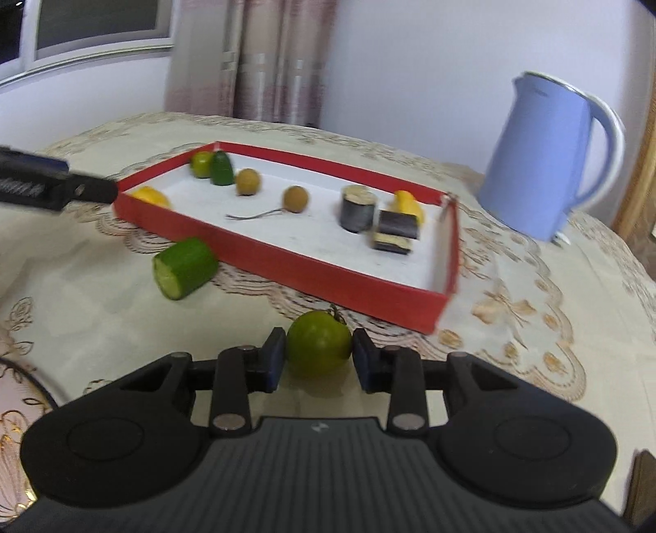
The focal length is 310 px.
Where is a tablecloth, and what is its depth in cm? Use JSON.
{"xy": [103, 312], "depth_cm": 17.1}
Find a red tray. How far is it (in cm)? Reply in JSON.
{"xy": [287, 269], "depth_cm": 20.4}
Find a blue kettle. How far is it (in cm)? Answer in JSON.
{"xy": [537, 160], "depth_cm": 32.3}
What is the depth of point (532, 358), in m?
0.184
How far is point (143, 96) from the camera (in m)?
0.879
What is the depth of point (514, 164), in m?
0.353
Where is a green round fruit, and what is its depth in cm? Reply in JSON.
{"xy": [319, 342], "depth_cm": 12.6}
